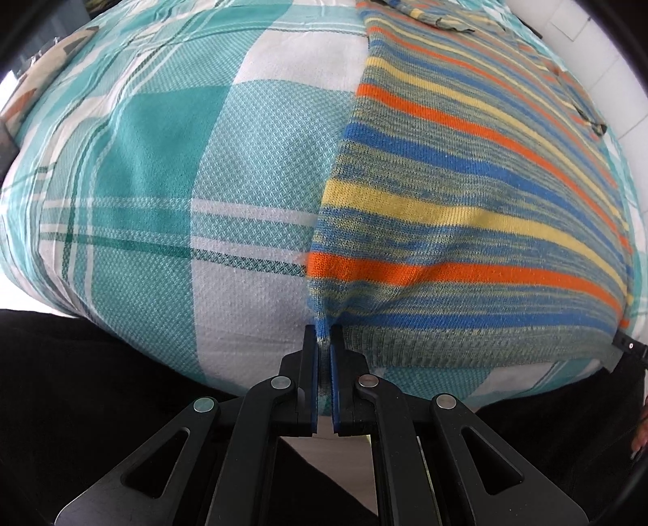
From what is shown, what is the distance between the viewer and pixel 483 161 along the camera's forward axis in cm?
9.7

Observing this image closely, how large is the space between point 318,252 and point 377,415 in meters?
0.06

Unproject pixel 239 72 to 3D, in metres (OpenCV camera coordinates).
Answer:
(-0.045, -0.109, 0.102)

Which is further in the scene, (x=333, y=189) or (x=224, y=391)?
(x=224, y=391)

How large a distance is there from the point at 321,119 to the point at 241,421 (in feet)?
0.38

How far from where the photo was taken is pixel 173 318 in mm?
105

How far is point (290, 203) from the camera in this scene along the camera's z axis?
0.313ft

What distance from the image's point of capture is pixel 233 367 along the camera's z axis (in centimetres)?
11.8

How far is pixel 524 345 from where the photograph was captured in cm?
10.4

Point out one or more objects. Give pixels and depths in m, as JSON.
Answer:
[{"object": "teal-and-white checked cover", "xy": [162, 170], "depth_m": 0.093}]

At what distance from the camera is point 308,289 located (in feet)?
0.32

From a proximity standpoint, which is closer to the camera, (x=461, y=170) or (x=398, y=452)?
(x=398, y=452)

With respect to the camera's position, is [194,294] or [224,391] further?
[224,391]

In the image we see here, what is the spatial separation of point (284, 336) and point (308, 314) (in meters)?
0.02

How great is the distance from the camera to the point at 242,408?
6.1 centimetres

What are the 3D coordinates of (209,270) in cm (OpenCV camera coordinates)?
(-4.7, 0.1, 9.8)

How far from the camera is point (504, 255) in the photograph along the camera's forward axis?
0.10 metres
